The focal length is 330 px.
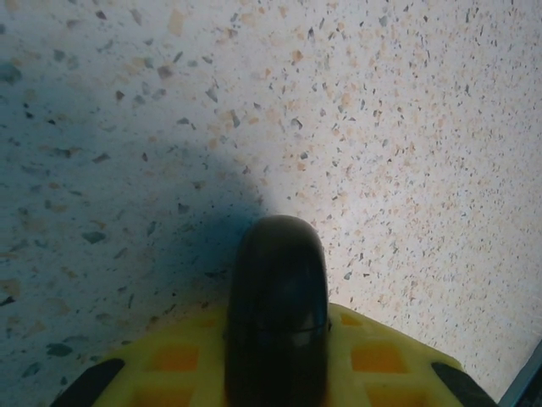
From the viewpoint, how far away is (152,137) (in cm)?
7.7

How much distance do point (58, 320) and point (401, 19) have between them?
0.143 meters

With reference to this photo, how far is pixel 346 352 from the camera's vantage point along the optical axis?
0.211ft

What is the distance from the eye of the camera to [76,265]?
7.2cm

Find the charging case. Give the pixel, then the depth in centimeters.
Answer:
[275, 281], 6.1 centimeters

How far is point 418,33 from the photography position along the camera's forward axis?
129 mm

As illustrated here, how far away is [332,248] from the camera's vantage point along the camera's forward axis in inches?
4.81

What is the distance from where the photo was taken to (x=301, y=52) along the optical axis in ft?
0.320

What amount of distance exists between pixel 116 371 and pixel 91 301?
0.075 feet

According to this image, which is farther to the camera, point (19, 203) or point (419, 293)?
point (419, 293)

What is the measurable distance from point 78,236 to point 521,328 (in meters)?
0.374

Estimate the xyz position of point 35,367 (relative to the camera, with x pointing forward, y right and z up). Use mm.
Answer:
(71, -51, -36)

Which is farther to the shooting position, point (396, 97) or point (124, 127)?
point (396, 97)

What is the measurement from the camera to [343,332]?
0.232 ft

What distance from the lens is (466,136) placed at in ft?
0.553

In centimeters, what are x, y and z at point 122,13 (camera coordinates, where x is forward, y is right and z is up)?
(6.8, -3.1, 4.0)

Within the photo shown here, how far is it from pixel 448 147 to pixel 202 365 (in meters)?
0.151
